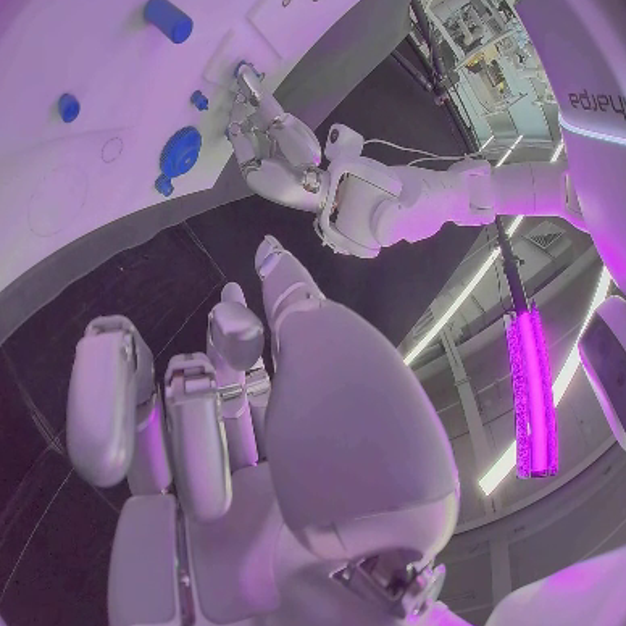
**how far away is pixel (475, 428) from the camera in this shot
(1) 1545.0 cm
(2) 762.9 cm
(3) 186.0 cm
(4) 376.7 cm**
(3)

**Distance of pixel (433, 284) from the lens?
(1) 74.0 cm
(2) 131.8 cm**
(2)

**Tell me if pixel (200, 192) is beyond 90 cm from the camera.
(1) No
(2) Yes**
(1)

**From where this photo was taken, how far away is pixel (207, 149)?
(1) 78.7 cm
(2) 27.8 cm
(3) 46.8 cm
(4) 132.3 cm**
(2)

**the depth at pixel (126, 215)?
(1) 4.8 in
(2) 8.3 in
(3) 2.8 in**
(2)

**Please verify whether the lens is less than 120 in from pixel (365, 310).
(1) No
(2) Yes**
(2)

